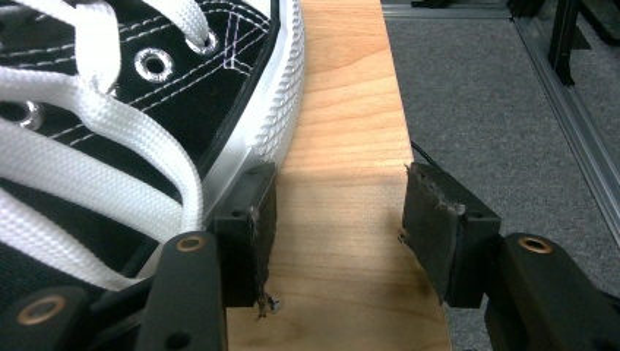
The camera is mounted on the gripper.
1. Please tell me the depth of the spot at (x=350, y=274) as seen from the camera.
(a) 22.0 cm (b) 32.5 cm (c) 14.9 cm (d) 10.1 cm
(d)
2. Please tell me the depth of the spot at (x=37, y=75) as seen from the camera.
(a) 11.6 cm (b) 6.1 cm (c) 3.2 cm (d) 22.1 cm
(b)
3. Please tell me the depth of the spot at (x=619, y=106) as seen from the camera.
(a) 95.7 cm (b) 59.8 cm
(a)
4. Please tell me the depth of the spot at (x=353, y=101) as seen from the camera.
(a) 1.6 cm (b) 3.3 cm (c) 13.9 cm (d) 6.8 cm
(c)
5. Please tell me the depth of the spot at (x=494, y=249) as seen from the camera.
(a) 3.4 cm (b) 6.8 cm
(b)
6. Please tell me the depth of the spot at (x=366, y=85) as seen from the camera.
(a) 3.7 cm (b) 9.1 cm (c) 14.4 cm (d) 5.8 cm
(c)
